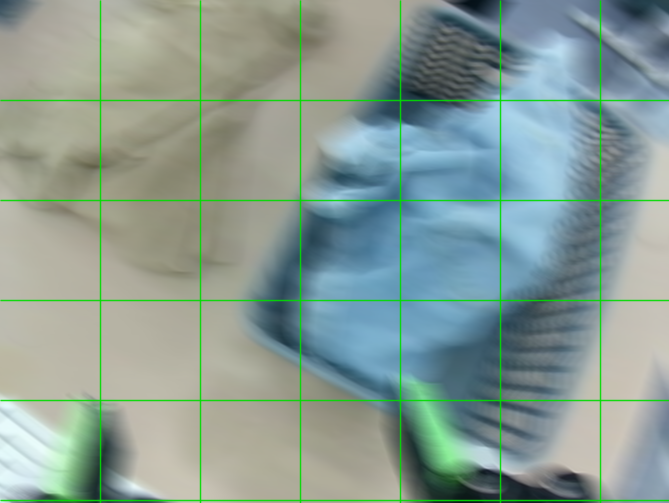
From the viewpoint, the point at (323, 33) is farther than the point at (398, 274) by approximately 149mm.
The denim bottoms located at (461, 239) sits 327mm from the camera.
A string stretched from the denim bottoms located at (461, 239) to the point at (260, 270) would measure 187mm.
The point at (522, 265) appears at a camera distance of 343mm.
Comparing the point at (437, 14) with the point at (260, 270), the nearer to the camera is the point at (437, 14).
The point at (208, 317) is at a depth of 423mm.
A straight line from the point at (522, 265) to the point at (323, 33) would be 320mm long.
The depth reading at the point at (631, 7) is 1737mm.
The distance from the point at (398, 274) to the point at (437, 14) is 216mm.
